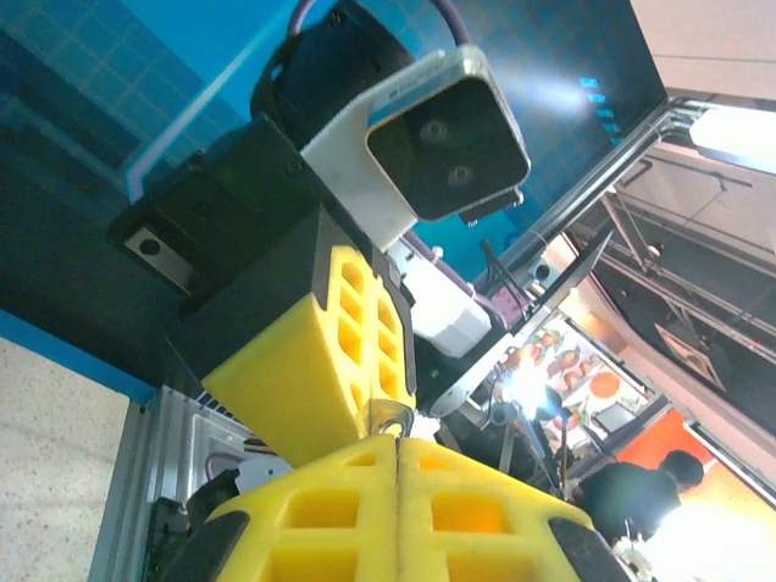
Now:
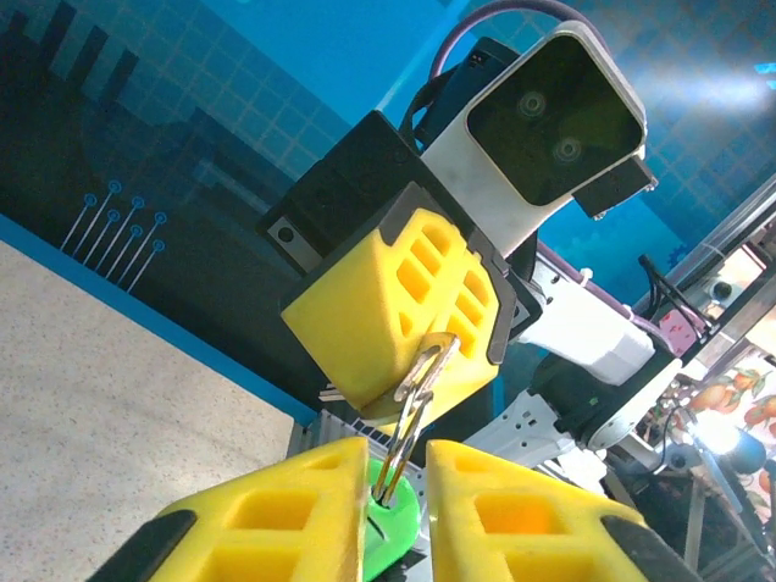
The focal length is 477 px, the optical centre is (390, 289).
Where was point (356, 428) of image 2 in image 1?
[202, 403]
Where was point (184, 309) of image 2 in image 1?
out of view
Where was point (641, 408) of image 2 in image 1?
[476, 378]
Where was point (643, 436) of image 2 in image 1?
[473, 397]
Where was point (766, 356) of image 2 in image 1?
[566, 319]
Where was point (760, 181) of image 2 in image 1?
[577, 179]
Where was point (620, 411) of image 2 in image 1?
[458, 382]
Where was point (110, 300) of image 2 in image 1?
out of view
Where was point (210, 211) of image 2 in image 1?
[16, 158]
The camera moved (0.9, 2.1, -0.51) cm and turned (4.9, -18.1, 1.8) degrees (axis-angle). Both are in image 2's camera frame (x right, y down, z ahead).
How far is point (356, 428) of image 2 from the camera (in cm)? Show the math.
In image 1: (202, 403)
Lens distortion: small
Corrected for the turn = (202, 403) rotated by (-4.9, 18.1, -1.8) degrees = (363, 441)
Shift in y = 441 - 428 = 13 px
Pixels from centre = 441 - 289 = 152 px
Depth = (focal length · move down - pixels from centre · move ahead) / shift = (477 · 2.1 - 152 · (-0.51)) / 13 = (1001.7 - (-77.52)) / 13 = 1079.22 / 13 = 83.0 cm
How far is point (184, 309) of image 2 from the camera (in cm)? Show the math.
In image 1: out of view, so can't triangulate
Depth ≈ 74.7 cm
